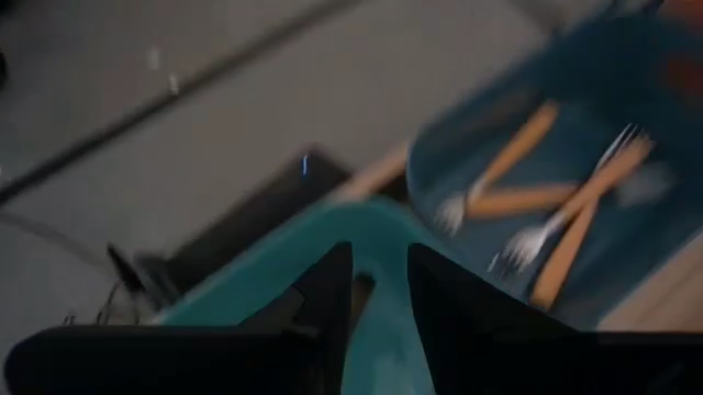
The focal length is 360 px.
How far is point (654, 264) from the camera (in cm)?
25.9
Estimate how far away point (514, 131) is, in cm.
36.6
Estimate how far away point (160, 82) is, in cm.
141.0
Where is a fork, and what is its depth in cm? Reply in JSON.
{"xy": [633, 144], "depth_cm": 34.3}
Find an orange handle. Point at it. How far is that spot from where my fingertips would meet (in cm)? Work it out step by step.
Where the fingertips would meet: pixel (386, 263), depth ≈ 11.0 cm
Orange handle: pixel (506, 202), depth ≈ 33.5 cm
Ahead = object depth - fingertip depth = 33.5 - 11.0 = 22.5 cm
Right of the fingertips ≈ 13.4 cm
Down from the fingertips ≈ -1.8 cm
Straight-line distance = sqrt(ahead^2 + right^2 + down^2) = sqrt(22.5^2 + 13.4^2 + (-1.8)^2) = 26.2 cm
